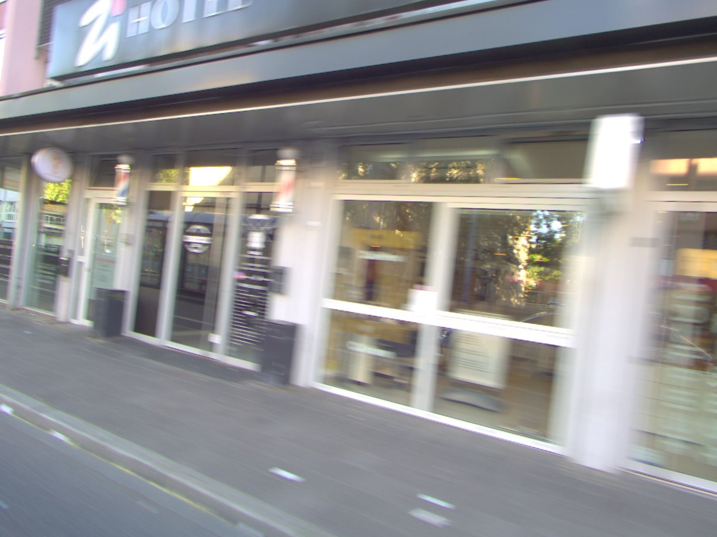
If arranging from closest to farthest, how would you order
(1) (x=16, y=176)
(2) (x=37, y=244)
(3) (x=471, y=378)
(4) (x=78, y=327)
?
1. (3) (x=471, y=378)
2. (4) (x=78, y=327)
3. (2) (x=37, y=244)
4. (1) (x=16, y=176)

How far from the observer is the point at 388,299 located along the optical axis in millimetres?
7327

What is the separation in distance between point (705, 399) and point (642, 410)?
1.95 metres

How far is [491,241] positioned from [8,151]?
986 centimetres

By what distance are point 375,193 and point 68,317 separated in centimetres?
629

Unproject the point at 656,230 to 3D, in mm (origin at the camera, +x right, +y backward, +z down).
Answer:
(2599, -4160, -316)

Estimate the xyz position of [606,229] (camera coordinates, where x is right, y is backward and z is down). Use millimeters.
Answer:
(2196, -4231, -335)

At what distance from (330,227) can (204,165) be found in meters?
3.88

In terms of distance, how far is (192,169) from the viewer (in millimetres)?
7037

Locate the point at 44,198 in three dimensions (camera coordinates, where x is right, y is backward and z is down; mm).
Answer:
(-7264, -10880, -1561)

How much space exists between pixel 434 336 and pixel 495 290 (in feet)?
18.5

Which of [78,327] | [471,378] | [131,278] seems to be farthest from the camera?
[78,327]

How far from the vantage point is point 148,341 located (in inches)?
285

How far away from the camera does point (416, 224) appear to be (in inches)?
313

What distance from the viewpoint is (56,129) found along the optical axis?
7116 mm

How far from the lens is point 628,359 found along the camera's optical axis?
4077 mm

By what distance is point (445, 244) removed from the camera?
499cm

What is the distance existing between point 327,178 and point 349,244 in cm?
88

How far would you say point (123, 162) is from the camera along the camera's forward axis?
7378 mm

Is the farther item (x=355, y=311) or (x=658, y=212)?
(x=355, y=311)

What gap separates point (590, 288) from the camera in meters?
4.26

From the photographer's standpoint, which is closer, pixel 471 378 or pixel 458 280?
pixel 471 378

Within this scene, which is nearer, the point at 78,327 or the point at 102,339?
the point at 102,339
